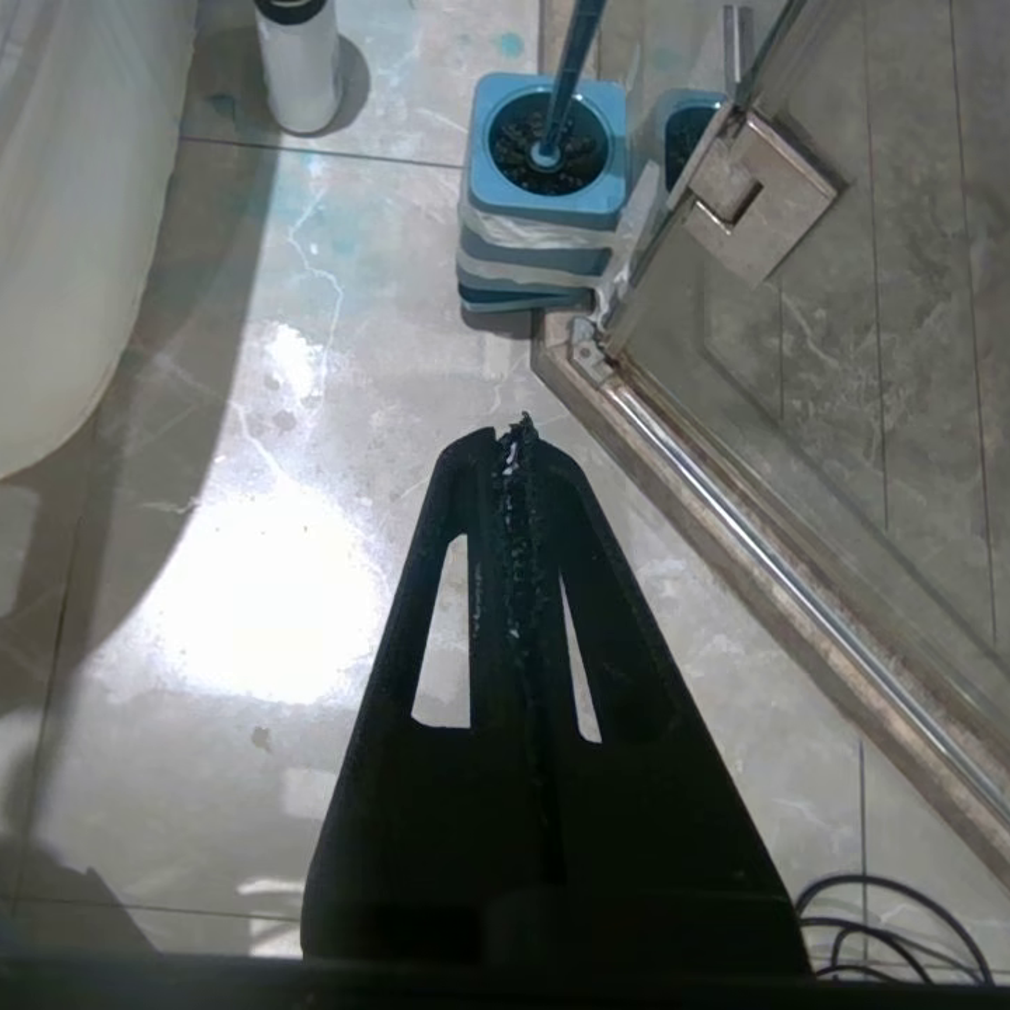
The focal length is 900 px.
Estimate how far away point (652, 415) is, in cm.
67.5
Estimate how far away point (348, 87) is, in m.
0.787
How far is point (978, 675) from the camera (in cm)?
59.8
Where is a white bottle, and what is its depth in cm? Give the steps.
Location: (296, 46)
Endpoints: (264, 68), (338, 61)
Size in the image = √((338 − 264)² + (68 − 61)²) = 74 px
Real size ≈ 5.7 cm
Distance from the camera = focal length × real size / size in the image = 900 × 5.7 / 74 = 69.3 cm
